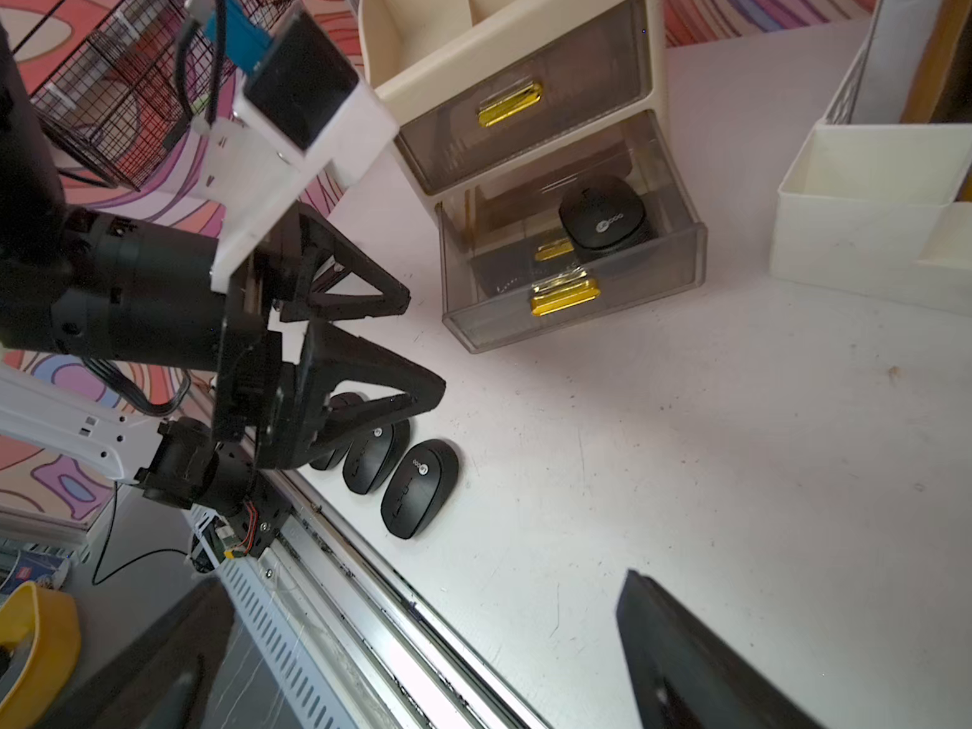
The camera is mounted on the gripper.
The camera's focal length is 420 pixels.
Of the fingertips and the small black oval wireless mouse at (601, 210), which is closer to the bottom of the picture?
The fingertips are closer to the bottom edge than the small black oval wireless mouse at (601, 210).
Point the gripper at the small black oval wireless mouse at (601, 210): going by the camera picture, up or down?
Move up in the image.
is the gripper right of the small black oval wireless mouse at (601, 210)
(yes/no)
no
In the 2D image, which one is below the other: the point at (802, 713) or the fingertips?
The point at (802, 713) appears below the fingertips in the 2D image.
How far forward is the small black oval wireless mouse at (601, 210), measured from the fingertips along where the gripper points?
Around 12.1 in forward.
